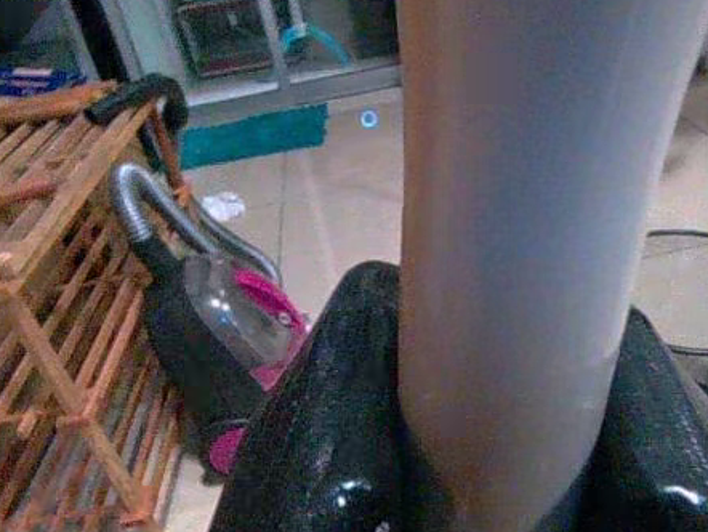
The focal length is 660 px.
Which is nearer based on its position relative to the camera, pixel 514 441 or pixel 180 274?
pixel 514 441

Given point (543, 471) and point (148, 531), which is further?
point (148, 531)

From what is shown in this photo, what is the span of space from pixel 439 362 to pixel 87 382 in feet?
2.51

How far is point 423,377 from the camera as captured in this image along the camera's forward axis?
0.06 m

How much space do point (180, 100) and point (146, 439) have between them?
541 millimetres

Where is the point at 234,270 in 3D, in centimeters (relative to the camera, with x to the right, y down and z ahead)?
(-15.7, 0.4, 89.1)

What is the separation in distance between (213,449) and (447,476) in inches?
33.78

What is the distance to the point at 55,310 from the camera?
0.85m

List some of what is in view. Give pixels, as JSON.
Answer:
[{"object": "broom handle", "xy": [543, 169]}]

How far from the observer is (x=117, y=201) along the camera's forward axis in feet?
2.71

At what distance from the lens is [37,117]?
3.169 ft

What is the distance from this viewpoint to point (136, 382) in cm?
89.3

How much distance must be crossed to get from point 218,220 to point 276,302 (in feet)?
1.98

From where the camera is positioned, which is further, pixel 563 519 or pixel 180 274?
pixel 180 274

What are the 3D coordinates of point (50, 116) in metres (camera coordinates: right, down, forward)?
(-0.431, -0.215, 0.962)

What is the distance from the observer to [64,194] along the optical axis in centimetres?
74.5

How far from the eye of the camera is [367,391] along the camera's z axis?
0.06m

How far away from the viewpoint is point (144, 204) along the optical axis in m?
0.94
